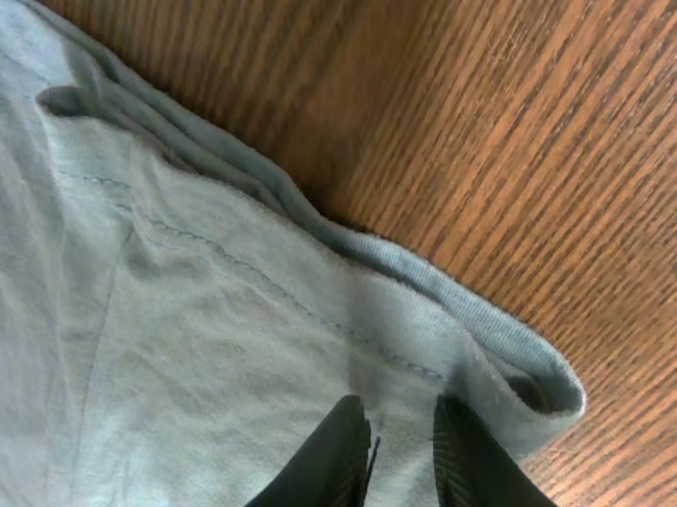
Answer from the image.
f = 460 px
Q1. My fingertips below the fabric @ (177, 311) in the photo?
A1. Yes.

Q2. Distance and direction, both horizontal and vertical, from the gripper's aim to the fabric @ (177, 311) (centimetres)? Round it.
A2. 6 cm to the left and 1 cm up in the gripper's frame.

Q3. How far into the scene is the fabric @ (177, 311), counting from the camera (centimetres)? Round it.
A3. The depth is 12 cm.

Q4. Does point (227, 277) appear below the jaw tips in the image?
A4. No.

